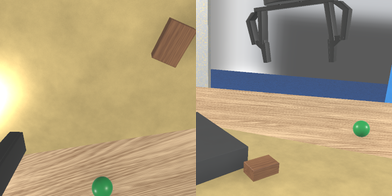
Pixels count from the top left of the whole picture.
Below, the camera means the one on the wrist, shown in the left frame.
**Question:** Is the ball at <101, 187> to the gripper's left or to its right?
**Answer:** Left.

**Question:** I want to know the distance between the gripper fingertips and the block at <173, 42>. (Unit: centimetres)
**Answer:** 19.4 centimetres.

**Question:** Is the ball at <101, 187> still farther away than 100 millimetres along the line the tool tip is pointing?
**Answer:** Yes.

